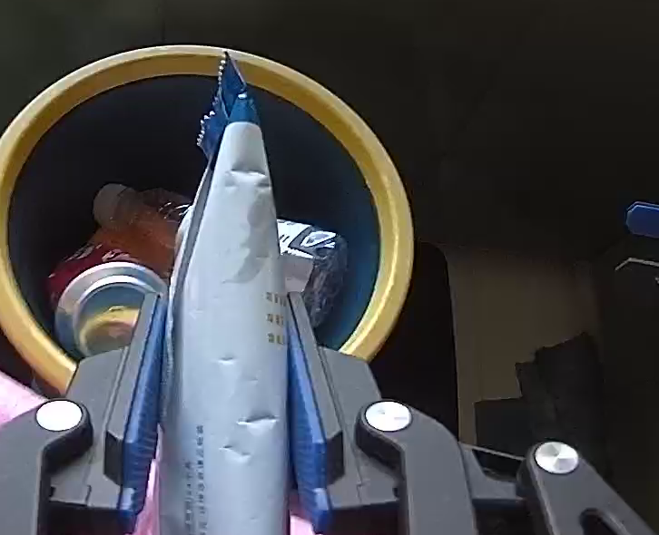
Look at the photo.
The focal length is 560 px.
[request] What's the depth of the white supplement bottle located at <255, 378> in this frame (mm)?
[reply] can't see any white supplement bottle
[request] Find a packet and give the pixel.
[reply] <225, 397>
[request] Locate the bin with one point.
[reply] <394, 206>
